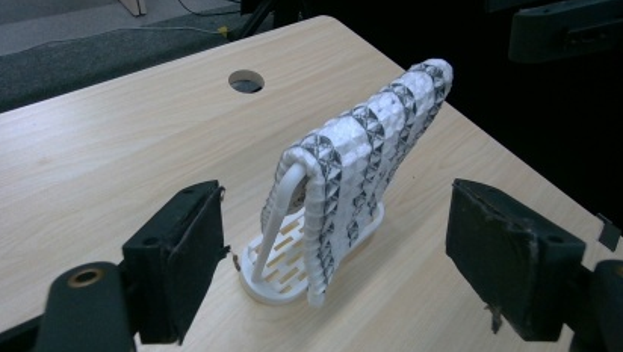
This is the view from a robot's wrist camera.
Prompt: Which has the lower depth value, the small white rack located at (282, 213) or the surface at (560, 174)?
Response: small white rack located at (282, 213)

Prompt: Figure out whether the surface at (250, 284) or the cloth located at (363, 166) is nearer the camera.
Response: cloth located at (363, 166)

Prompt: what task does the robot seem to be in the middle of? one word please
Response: hanging

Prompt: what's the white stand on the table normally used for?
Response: hanging cloths to dry

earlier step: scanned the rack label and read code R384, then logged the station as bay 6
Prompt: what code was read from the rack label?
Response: code R384

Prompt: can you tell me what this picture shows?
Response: a patterned white and grey cloth is draped over a small white rack on a light wooden table, with dark gripper fingers on either side.

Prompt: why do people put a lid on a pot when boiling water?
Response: it keeps the heat in so the water boils faster.

